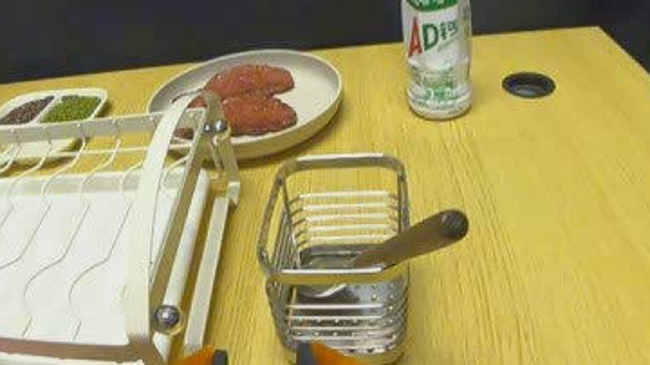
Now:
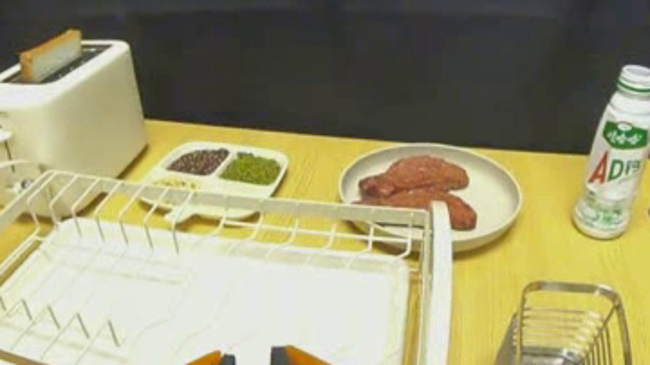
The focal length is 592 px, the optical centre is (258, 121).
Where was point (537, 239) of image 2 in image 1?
[367, 130]
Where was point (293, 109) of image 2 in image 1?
[120, 47]
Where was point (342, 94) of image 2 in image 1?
[165, 25]
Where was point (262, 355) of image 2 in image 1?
[53, 284]
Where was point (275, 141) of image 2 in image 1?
[102, 81]
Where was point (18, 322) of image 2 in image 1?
out of view
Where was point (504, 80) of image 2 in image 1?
out of view
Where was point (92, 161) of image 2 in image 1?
out of view
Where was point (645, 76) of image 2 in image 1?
out of view
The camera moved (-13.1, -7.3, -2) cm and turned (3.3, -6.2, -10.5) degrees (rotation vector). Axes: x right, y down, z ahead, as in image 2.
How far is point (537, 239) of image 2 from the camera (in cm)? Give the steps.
In image 1: (367, 130)
Lens distortion: too large to triangulate
Depth by eye ≈ 54.6 cm
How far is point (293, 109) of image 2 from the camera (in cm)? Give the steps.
In image 1: (120, 47)
Lens distortion: too large to triangulate
Depth by eye ≈ 84.9 cm
